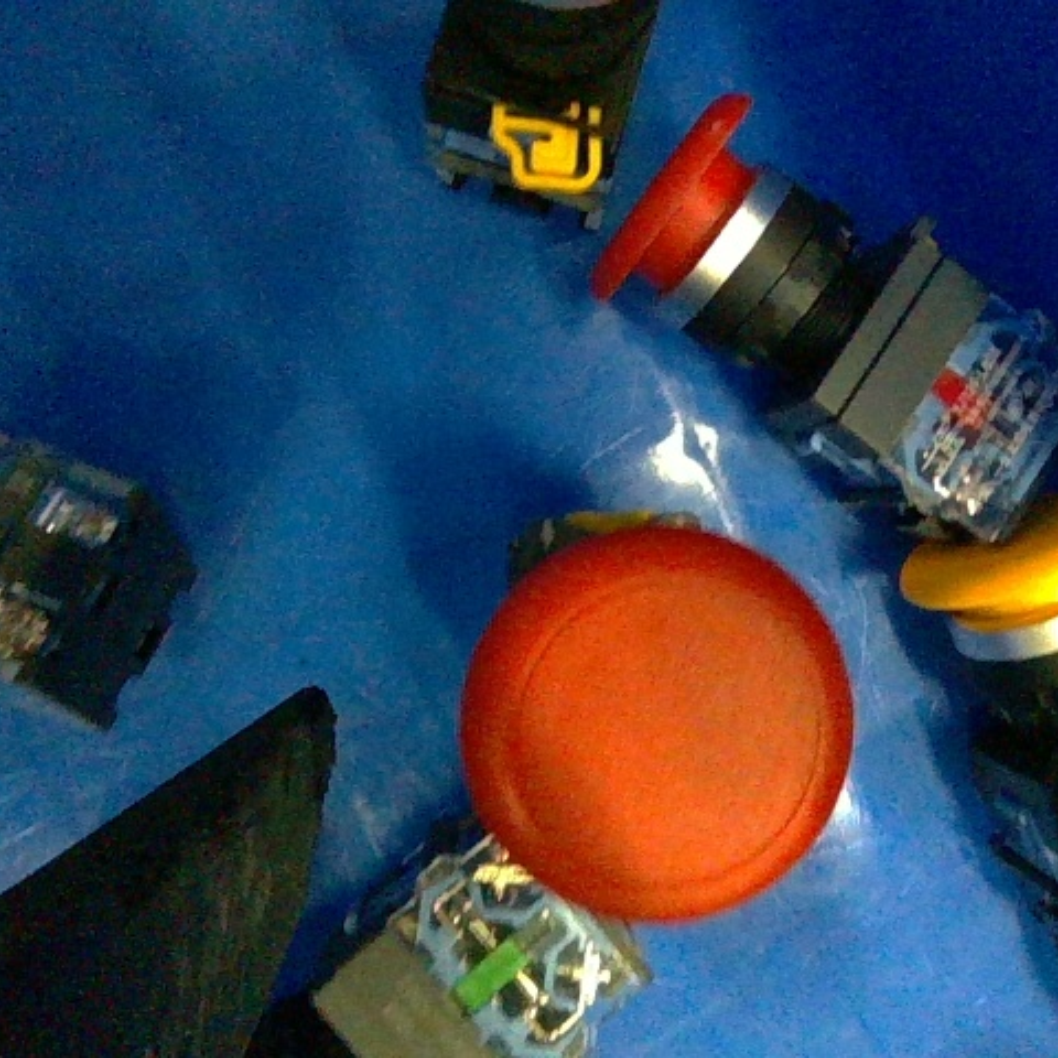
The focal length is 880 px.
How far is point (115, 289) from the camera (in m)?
0.15
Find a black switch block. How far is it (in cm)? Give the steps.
Pixel: (527, 102)
Opposite edges: (427, 61), (630, 116)
Span in pixels = sqrt((630 - 427)^2 + (116 - 61)^2) = 210 px
Physical span: about 2.8 cm
Depth = focal length * physical span / span in pixels = 880 * 2.8 / 210 = 11.7 cm
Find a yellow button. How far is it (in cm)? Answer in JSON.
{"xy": [1023, 554], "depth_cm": 13.3}
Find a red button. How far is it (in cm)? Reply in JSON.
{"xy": [657, 717], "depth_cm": 7.9}
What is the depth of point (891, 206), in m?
0.16
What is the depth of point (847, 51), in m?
0.15
